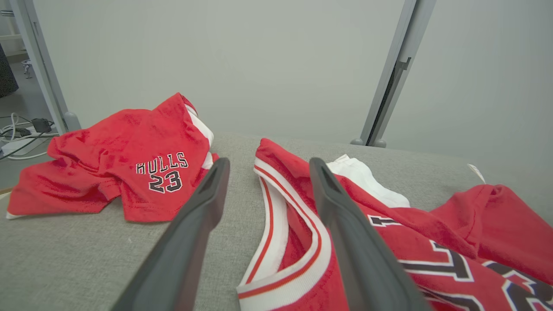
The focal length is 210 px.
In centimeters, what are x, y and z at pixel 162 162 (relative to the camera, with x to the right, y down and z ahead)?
(-14.2, -0.4, 25.9)

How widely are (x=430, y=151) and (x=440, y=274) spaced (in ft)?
2.42

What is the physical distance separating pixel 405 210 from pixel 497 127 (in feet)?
2.61

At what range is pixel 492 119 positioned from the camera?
25.51 inches

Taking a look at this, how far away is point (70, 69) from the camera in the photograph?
60.5 cm

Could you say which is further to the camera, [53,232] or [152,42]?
[152,42]

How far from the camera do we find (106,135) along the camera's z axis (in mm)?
300

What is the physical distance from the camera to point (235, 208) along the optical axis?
22.2cm

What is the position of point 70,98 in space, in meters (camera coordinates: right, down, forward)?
(-0.677, -0.222, 0.655)

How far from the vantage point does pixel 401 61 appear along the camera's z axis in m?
0.59

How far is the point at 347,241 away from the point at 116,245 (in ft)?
0.65

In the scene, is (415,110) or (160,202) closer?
(160,202)

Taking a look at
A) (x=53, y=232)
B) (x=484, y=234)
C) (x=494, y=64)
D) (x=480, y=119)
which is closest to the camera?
(x=53, y=232)

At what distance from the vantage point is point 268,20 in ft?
1.76

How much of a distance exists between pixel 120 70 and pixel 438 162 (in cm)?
84.1

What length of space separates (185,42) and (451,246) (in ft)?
2.28

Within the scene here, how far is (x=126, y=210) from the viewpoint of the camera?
195mm

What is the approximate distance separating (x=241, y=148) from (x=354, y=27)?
466 mm

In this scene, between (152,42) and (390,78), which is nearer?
(152,42)

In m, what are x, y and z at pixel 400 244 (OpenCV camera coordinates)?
(0.091, 0.058, 0.152)

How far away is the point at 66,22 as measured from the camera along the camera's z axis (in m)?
0.54

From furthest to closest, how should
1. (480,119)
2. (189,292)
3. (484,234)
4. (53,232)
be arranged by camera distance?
(480,119) > (484,234) > (53,232) > (189,292)

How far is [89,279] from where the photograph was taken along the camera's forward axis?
0.15 metres
